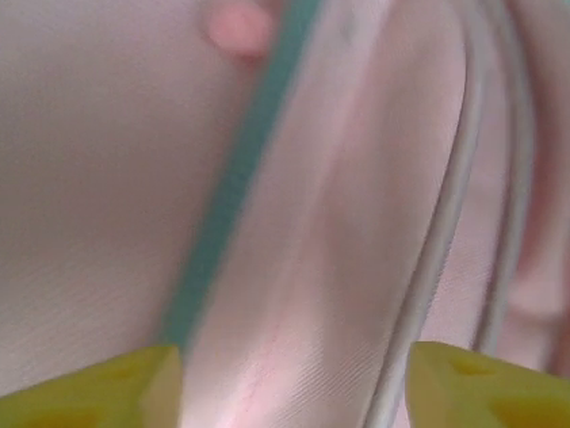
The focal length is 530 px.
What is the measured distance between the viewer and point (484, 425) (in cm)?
6.5

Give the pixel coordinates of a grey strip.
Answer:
(255, 133)

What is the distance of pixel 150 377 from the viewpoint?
3.10 inches

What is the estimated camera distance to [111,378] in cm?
7.9

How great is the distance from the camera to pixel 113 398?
7.3 cm

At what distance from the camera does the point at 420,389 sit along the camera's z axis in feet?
0.290

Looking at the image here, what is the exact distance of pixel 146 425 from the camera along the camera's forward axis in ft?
0.248

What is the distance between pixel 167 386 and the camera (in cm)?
8.8
